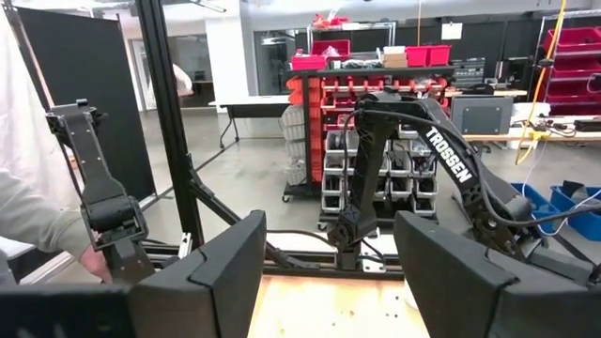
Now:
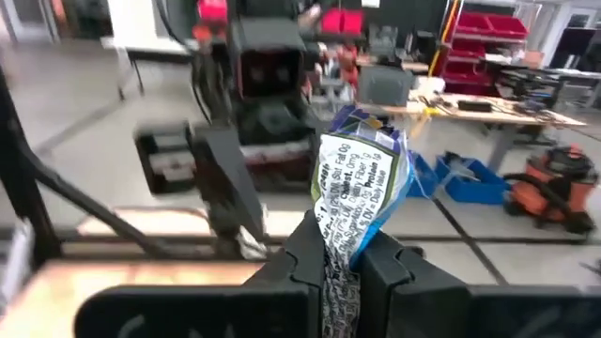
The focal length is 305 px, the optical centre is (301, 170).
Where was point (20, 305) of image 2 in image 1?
hidden
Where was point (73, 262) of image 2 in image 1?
hidden
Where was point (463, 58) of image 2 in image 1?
[571, 77]
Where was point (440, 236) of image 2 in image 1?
hidden
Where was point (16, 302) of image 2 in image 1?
hidden
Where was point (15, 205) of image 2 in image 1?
[183, 220]
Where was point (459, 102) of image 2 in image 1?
[577, 122]
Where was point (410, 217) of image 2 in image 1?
hidden
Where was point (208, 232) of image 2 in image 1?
[329, 250]
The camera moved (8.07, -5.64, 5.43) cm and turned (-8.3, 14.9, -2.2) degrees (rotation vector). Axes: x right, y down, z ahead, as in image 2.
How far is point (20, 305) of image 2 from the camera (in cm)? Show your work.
In image 1: hidden, so can't triangulate
Depth: about 52.8 cm
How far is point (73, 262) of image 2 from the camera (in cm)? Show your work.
In image 1: hidden, so can't triangulate
Depth: about 62.0 cm
